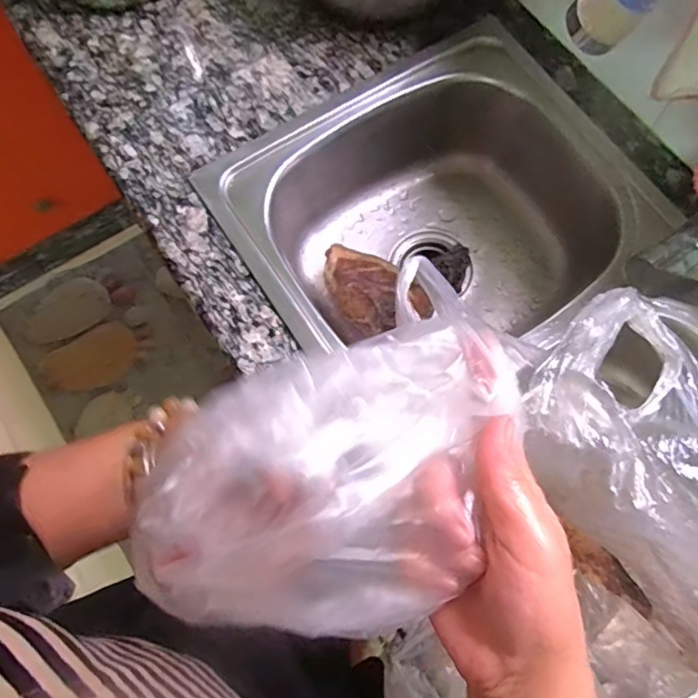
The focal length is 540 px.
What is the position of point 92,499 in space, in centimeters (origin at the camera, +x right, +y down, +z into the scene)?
(-14.4, 8.5, 31.1)

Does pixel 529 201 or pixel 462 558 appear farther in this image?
pixel 529 201

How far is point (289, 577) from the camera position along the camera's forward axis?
21.9cm

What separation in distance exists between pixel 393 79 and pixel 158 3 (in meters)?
0.328

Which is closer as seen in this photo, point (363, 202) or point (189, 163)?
point (189, 163)

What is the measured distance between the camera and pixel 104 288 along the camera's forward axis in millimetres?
1423

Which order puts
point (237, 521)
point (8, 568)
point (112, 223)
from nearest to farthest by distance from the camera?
point (237, 521)
point (8, 568)
point (112, 223)

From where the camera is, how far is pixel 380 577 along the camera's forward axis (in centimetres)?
23.1

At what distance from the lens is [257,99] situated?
2.140 feet

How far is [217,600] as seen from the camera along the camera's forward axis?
0.709ft

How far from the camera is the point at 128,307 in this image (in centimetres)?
144.1

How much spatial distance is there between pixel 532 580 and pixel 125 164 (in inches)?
23.82

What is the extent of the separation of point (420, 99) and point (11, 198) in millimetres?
1069

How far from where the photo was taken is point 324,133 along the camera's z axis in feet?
2.090

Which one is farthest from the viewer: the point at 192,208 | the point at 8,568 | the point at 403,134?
the point at 403,134

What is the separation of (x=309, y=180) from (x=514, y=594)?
564 mm

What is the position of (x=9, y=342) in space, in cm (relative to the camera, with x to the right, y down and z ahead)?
(-85.8, -1.6, 141.6)

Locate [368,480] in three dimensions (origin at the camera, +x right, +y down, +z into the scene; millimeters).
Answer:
(8, 53, 213)

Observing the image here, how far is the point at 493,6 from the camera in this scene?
2.267 feet

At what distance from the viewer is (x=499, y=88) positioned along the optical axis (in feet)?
2.207

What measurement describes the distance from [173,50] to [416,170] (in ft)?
1.118

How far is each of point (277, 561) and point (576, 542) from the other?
44.6cm
